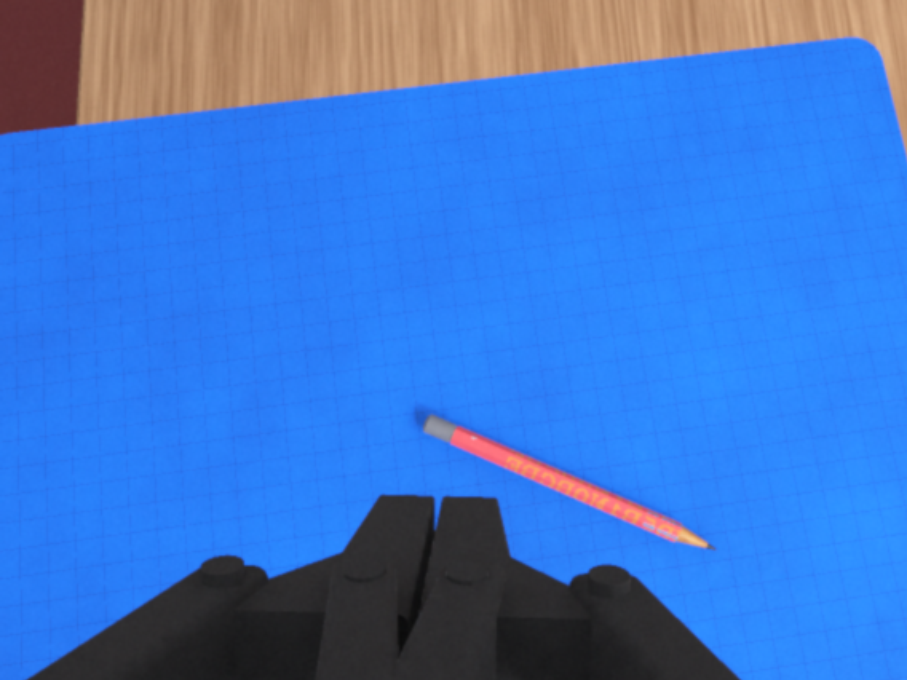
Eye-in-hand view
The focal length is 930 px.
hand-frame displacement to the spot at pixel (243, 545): 8.6 centimetres left, 9.1 centimetres down, 18.7 centimetres forward.
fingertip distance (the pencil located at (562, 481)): 20.8 centimetres.
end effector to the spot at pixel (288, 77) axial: 26.2 centimetres.
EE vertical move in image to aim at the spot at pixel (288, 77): Up.
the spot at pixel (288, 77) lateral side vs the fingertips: Left.
